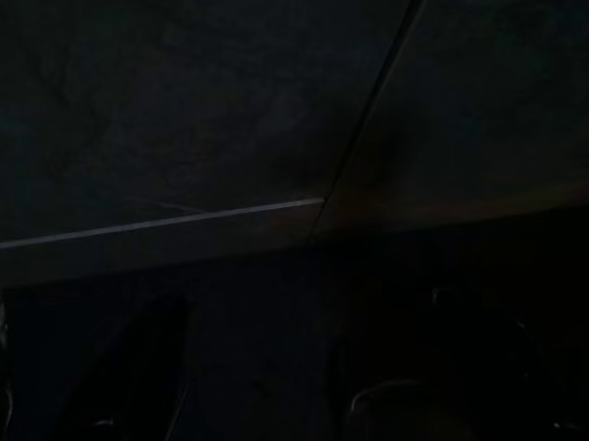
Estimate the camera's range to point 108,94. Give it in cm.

Depth: 15.1 centimeters.

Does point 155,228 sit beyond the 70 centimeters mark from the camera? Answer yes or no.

No

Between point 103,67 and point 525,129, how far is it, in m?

Somewhere around 0.230 meters.

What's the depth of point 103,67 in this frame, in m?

Approximately 0.137 meters.

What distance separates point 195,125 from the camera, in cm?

Estimated at 18.5 centimeters.

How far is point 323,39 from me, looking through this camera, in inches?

5.6 inches from the camera.

